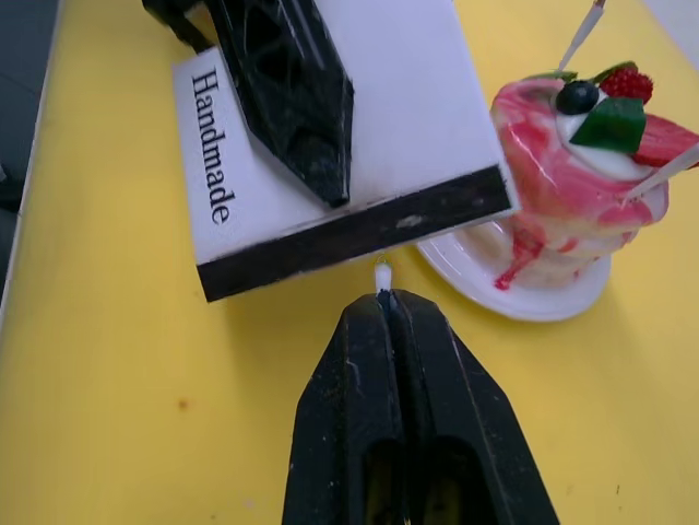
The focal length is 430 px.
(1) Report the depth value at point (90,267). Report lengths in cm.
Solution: 16.0cm from the camera.
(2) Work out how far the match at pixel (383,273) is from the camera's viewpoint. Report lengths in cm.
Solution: 11.6cm, roughly.
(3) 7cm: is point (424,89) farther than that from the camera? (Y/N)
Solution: Y
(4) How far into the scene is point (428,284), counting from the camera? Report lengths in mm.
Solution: 199mm.
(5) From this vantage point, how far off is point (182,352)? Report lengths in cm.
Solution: Somewhere near 15.5cm.
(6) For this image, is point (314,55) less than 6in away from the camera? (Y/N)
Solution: Y
